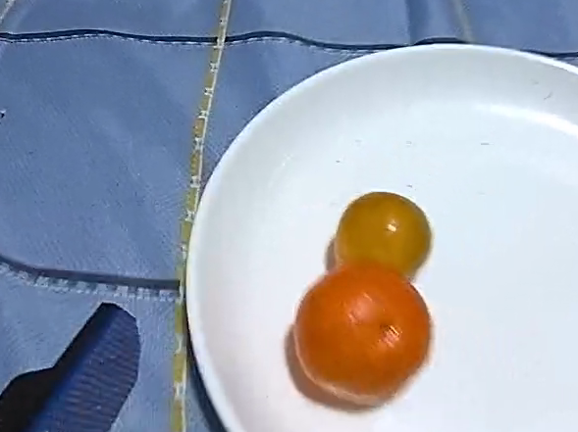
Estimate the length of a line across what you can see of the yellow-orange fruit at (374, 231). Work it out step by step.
Real size ≈ 3.5 cm
Opposite edges: (338, 226), (431, 241)
Size in the image = √((431 − 338)² + (241 − 226)²) = 94 px
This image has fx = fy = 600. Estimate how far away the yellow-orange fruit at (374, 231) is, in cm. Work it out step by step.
Depth = focal length × real size ÷ size in the image = 600 × 3.5 ÷ 94 = 22.3 cm
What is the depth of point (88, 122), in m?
0.29
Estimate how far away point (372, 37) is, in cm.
35.9
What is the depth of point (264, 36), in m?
0.35
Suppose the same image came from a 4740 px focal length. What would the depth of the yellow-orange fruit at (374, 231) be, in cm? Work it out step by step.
Depth = focal length × real size ÷ size in the image = 4740 × 3.5 ÷ 94 = 176.5 cm
